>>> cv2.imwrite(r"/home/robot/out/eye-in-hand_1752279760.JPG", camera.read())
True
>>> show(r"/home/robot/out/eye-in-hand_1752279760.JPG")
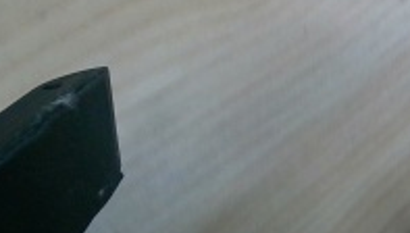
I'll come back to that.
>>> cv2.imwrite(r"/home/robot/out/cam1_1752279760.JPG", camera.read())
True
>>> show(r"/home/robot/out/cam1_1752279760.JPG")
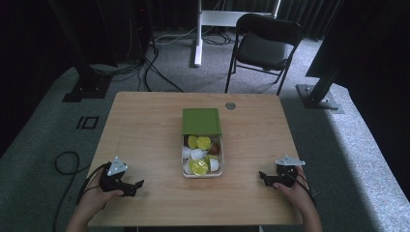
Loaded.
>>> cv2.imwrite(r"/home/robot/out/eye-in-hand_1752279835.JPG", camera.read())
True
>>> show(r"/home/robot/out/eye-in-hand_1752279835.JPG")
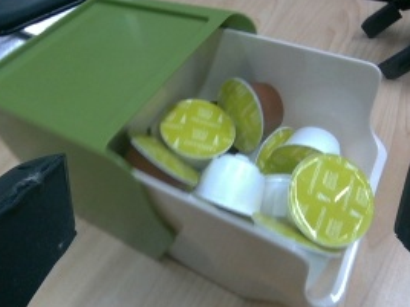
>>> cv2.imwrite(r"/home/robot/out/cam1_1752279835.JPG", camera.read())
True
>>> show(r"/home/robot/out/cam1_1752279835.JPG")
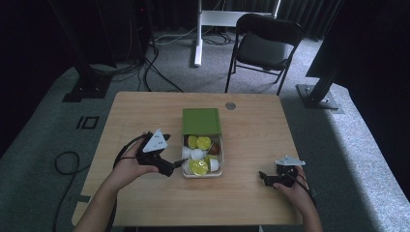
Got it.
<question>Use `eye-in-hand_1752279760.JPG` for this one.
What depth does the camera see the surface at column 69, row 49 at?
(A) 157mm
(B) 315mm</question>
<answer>(A)</answer>
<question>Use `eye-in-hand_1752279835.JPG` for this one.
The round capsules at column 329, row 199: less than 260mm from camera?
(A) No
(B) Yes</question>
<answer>(B)</answer>
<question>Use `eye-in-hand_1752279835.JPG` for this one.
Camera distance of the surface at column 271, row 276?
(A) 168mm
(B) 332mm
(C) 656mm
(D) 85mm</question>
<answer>(A)</answer>
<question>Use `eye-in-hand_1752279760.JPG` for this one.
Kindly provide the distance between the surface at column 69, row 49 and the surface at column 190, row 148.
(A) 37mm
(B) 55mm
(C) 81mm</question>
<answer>(B)</answer>
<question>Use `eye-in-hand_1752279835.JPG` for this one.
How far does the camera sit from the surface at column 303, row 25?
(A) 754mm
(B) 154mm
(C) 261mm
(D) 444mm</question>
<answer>(D)</answer>
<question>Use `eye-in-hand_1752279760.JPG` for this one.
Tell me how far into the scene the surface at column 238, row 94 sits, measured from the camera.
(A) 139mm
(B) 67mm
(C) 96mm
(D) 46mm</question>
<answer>(A)</answer>
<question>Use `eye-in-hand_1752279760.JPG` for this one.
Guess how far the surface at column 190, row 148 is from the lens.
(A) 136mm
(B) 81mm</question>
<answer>(A)</answer>
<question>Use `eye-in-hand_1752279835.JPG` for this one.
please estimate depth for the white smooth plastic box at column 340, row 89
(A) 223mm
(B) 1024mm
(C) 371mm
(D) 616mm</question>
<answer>(A)</answer>
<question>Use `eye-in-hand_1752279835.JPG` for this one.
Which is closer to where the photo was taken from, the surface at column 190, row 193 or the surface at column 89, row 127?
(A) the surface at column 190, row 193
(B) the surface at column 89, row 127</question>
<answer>(B)</answer>
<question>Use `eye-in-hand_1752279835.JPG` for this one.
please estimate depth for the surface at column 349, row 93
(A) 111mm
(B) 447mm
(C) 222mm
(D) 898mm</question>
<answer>(C)</answer>
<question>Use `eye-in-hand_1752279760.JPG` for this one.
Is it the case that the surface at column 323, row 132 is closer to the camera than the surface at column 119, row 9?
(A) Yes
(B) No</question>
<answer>(A)</answer>
